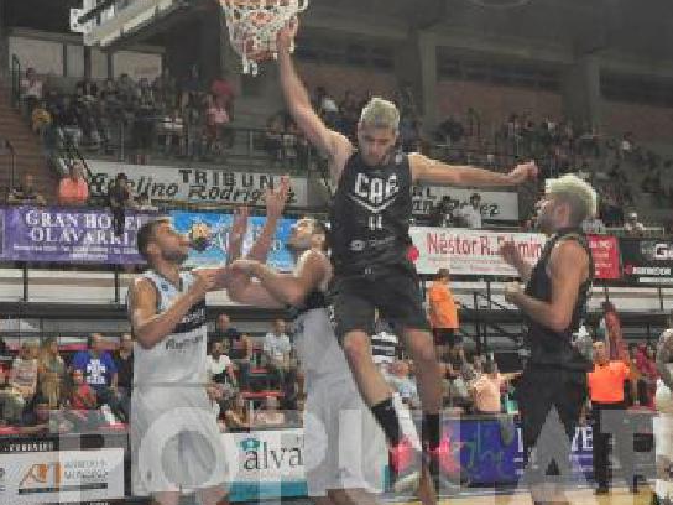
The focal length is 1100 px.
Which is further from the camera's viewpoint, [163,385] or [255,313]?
[255,313]

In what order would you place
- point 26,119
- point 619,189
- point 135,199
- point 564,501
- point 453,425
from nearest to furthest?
1. point 564,501
2. point 453,425
3. point 135,199
4. point 26,119
5. point 619,189

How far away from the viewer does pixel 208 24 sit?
2793 centimetres

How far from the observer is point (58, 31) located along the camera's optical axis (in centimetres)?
2812

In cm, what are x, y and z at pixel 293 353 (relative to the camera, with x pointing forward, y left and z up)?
(1744, 68, -160)

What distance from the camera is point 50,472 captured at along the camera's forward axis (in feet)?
41.8

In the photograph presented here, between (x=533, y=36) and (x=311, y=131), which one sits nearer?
(x=311, y=131)

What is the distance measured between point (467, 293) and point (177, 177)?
6.23 meters

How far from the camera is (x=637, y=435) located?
646 inches

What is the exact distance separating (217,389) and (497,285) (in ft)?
30.6

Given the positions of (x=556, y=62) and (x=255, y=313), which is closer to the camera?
(x=255, y=313)

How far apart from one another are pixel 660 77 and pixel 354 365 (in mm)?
33301

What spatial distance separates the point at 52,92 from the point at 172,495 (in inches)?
765

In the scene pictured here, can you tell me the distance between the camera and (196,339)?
6719 mm

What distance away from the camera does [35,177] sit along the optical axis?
21459 millimetres

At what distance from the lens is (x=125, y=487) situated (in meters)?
13.3

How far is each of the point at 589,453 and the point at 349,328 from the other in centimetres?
1137

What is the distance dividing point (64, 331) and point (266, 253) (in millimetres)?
12330

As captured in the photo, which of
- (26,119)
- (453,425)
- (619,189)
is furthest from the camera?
(619,189)

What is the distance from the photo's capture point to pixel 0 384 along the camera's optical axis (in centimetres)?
1370

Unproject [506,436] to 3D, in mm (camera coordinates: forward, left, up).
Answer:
(16162, -2467, -2670)

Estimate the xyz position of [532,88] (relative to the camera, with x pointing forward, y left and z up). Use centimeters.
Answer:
(3507, -614, 514)

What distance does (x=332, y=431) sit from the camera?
6.74m
